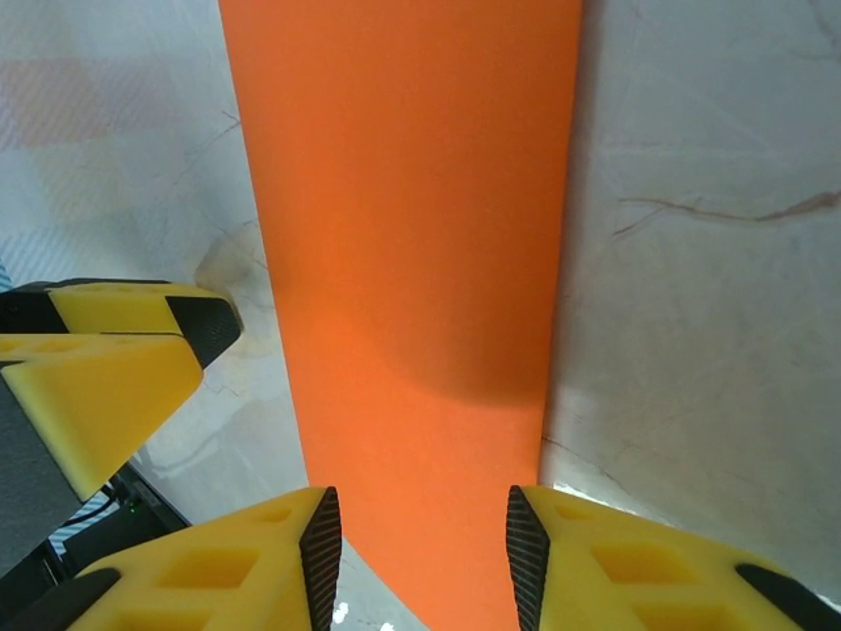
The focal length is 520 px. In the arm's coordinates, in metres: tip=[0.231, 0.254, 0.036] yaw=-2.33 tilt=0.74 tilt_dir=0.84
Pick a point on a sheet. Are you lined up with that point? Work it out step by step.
Sheet: pixel (408, 197)
Where the gripper would land, going straight down: (504, 440)
Gap right in the picture ≈ -0.026 m
Gap up in the picture ≈ 0.048 m
Picture right, in the arm's axes = (cos(yaw), sin(yaw)) = (cos(-2.33), sin(-2.33)) = (-0.688, -0.725)
Picture up, in the arm's axes = (-sin(yaw), cos(yaw)) = (0.725, -0.688)
Move = gap right * picture right + gap up * picture up = -0.026 * (-0.688, -0.725) + 0.048 * (0.725, -0.688) = (0.053, -0.014) m
Target = tip + move = (0.231, 0.254) + (0.053, -0.014) = (0.284, 0.240) m
Distance to move = sqrt(0.053^2 + (-0.014)^2) = 0.055 m
Lined up (within 0.02 m)? 0.055 >= 0.02, so no
